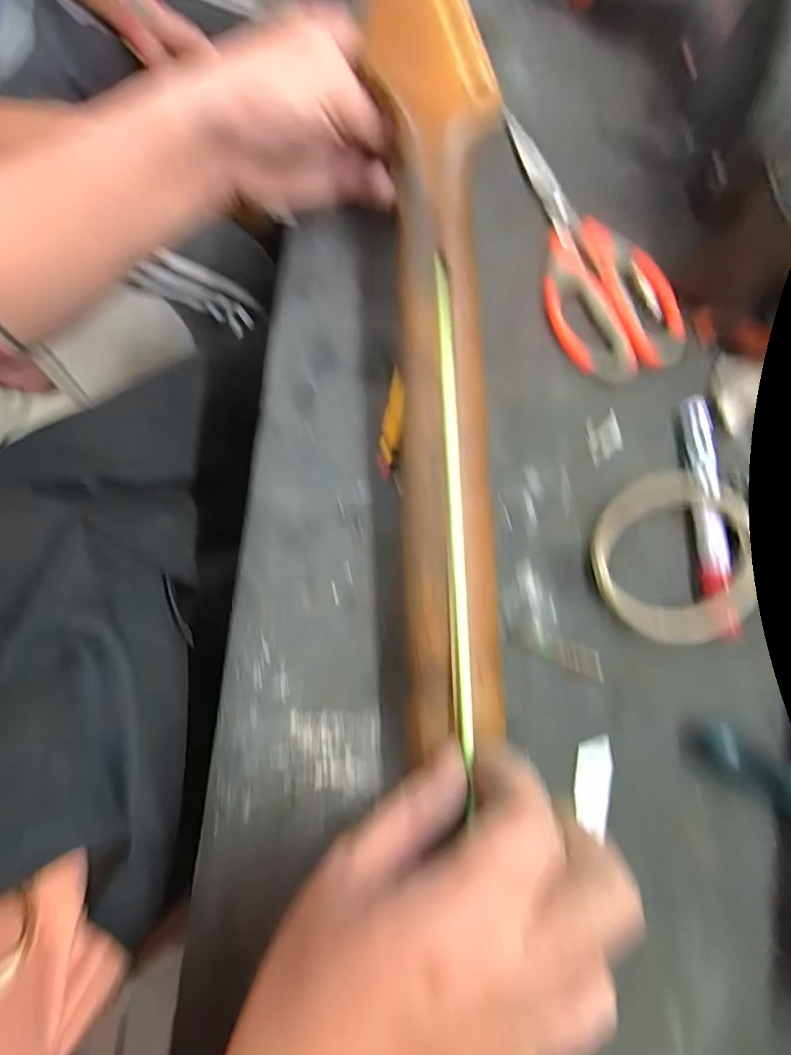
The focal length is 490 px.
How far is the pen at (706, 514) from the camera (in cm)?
28.5
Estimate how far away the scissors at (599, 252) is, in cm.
32.5
